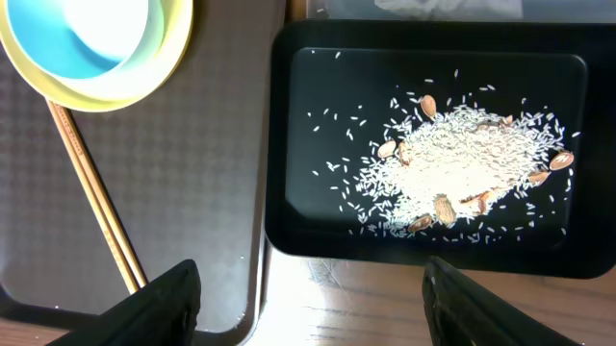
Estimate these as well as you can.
What's the camera depth reading for the surface at (294, 321) (m)? Number only.
=> 0.305
Tell me how far into the scene the surface at (486, 151) sits, measured from the camera. In m, please. Number only.
=> 0.264
Quick one: the surface at (302, 228) nearer the lens than the surface at (461, 295)? Reply YES or NO.
=> NO
How far off is the surface at (453, 137) from whoever took this picture (m)? Number only.
=> 0.269
Find the distance between the surface at (299, 89) and the camera. In m, please. Number only.
=> 0.280
